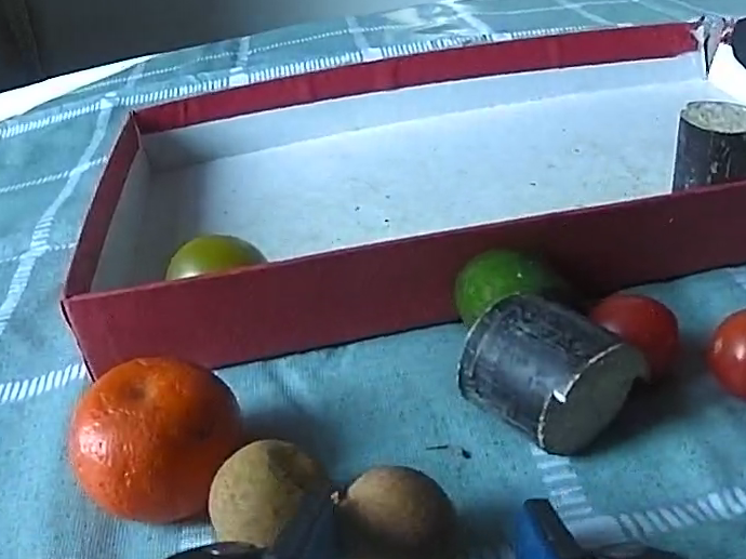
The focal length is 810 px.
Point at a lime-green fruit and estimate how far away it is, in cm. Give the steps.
Location: (503, 280)
Edge pixels: (453, 294), (551, 268)
Size in the image = sqrt((551 - 453)**2 + (294 - 268)**2) = 101 px
Physical size ~ 2.9 cm
Distance = focal length * physical size / size in the image = 810 * 2.9 / 101 = 23.3 cm
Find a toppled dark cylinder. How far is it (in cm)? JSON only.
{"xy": [546, 376], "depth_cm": 18.7}
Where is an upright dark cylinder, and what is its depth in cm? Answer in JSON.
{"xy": [719, 142], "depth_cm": 28.7}
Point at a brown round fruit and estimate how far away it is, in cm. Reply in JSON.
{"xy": [397, 522], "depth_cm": 16.1}
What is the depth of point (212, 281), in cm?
22.7
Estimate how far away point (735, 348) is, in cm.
20.3
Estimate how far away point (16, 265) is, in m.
0.33
